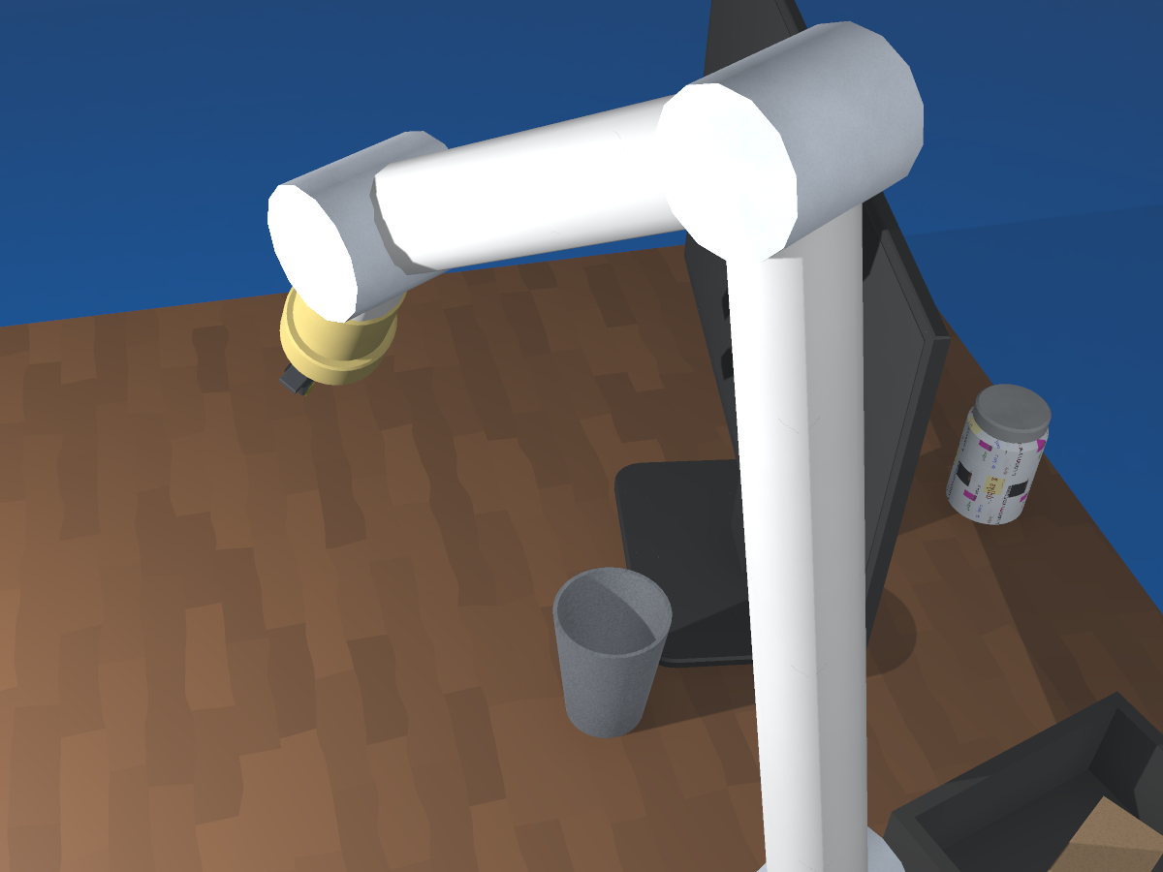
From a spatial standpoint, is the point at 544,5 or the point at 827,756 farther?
the point at 544,5

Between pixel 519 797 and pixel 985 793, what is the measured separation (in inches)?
12.31

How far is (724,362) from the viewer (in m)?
1.13

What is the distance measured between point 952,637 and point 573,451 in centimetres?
35.8

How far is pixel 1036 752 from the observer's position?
0.94 m

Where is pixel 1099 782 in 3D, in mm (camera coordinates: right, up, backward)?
(368, -246, -1009)

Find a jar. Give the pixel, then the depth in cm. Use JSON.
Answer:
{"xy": [998, 453], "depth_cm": 114.2}

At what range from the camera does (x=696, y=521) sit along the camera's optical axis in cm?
117.6

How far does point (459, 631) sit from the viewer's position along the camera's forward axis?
3.582ft

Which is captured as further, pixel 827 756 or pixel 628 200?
pixel 827 756

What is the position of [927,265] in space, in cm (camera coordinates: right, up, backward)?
(73.8, 36.2, -302.6)

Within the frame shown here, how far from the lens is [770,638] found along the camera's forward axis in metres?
0.64

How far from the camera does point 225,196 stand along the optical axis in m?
3.12

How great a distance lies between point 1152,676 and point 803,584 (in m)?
0.60

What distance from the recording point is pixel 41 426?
4.083ft

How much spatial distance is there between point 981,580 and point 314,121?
2.56 meters

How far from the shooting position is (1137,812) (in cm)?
98.5

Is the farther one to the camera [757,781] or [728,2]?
[728,2]
